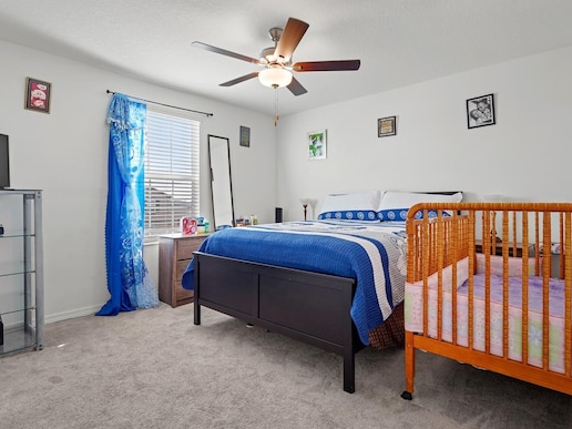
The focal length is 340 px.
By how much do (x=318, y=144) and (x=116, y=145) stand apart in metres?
2.60

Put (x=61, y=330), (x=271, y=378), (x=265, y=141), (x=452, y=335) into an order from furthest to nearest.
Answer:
1. (x=265, y=141)
2. (x=61, y=330)
3. (x=271, y=378)
4. (x=452, y=335)

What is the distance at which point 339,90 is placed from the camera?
162 inches

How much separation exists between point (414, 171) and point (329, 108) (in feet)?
5.02

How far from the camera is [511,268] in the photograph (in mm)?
2328

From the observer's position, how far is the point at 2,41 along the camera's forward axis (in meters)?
2.81

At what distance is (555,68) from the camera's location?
299 centimetres

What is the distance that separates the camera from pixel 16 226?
2883 mm

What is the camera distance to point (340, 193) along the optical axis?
181 inches

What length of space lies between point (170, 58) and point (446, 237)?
2.81 meters

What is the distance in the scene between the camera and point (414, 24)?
257 cm

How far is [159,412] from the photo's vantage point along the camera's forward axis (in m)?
1.70

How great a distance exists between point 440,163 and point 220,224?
278cm

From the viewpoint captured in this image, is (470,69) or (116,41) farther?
(470,69)

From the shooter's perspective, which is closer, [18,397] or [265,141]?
[18,397]

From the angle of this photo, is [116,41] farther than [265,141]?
No

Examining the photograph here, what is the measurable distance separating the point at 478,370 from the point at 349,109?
3397 mm

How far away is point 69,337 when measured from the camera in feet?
8.85

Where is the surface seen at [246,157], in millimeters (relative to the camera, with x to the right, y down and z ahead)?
(-565, -821, 4903)

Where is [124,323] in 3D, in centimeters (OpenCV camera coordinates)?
(-142, 96, 303)

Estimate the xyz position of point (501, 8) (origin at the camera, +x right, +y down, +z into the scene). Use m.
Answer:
(1.52, -1.45, 2.35)

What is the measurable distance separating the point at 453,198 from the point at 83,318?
3.80 metres

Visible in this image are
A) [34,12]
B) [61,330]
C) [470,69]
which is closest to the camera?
[34,12]
